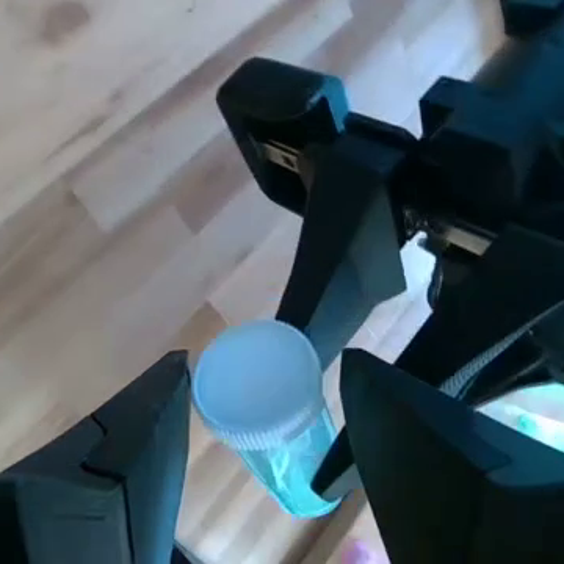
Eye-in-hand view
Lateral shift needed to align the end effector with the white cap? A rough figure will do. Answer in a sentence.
The TCP must translate sideways to align with the white cap, by 4 mm to the left.
